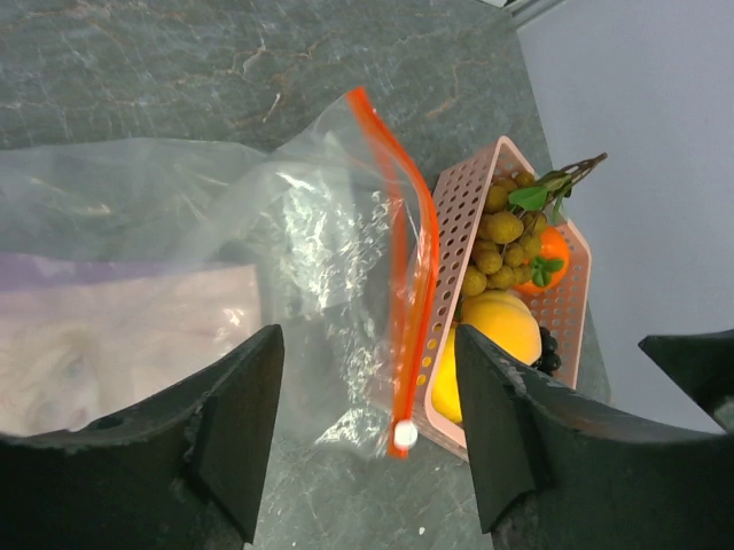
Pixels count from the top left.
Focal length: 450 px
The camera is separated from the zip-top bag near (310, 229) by 13.6 inches.
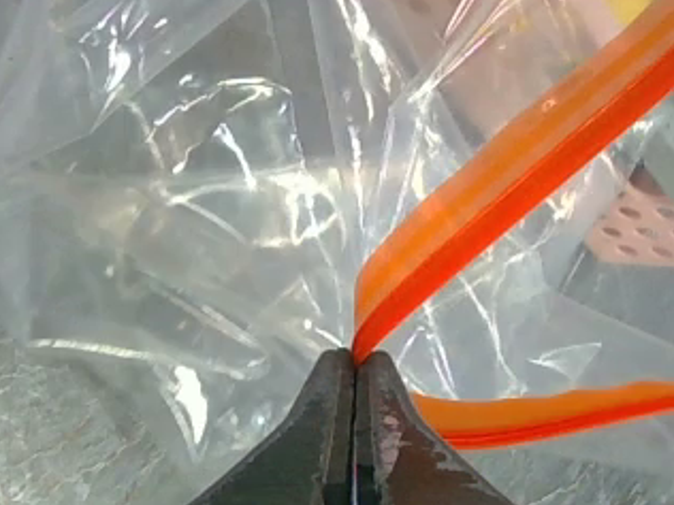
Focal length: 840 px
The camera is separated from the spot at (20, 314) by 7.9 inches.
